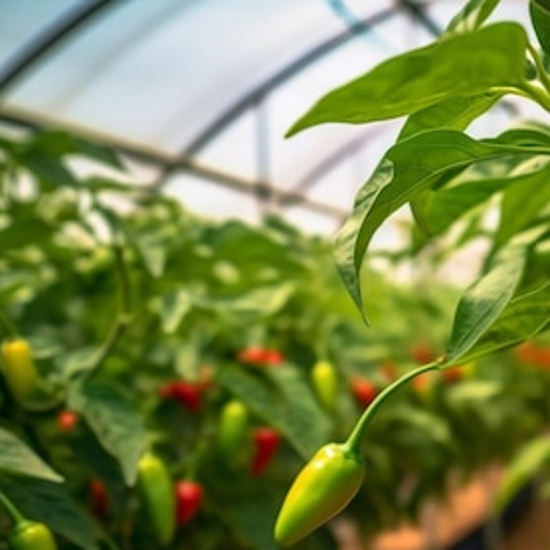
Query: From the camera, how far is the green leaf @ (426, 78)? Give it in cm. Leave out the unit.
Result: 40.2
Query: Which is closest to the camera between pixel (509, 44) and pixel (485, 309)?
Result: pixel (509, 44)
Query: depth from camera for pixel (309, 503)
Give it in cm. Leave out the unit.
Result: 40.4
